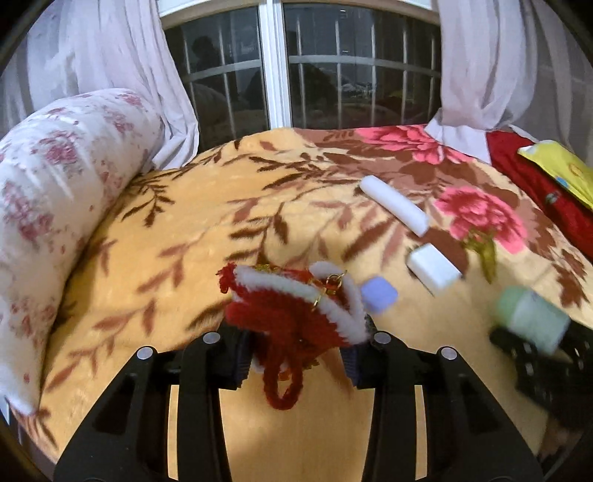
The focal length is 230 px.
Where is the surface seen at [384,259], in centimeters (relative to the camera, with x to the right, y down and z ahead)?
(9.7, 2.1, 24.4)

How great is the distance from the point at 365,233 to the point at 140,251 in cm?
29.5

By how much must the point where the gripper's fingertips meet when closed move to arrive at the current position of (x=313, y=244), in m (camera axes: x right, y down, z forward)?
(0.018, -0.030, 0.129)

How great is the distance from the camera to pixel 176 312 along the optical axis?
0.198 m

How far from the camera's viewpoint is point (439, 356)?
0.063 m

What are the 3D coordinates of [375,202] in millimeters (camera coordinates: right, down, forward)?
(110, -55, 309)

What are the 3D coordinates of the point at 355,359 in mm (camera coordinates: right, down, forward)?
(21, 43, 73)

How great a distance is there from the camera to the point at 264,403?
0.126m

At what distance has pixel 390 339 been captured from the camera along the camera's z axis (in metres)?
0.077

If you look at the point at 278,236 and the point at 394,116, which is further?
the point at 394,116

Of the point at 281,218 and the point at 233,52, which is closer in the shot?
the point at 281,218

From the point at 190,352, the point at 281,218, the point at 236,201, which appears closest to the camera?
the point at 190,352

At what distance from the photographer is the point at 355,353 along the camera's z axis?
7.6 cm

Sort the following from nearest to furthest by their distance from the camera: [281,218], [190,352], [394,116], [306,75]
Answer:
[190,352]
[281,218]
[306,75]
[394,116]

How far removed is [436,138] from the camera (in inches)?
19.12

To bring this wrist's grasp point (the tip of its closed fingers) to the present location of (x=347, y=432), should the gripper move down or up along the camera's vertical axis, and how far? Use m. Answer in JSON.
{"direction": "down", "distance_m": 0.085}

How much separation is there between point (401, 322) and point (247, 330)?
157 millimetres

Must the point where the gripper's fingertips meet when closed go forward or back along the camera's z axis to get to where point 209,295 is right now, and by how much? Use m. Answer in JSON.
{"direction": "forward", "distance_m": 0.081}

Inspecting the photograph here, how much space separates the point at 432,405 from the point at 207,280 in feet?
0.729

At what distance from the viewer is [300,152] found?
45.2 centimetres

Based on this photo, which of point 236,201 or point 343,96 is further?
point 343,96

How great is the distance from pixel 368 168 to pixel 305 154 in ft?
0.431

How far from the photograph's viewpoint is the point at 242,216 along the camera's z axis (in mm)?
299

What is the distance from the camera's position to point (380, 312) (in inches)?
7.71

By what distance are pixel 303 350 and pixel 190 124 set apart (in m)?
0.579

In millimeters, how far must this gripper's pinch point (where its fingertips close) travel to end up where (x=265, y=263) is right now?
116

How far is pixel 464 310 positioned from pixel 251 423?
219 millimetres
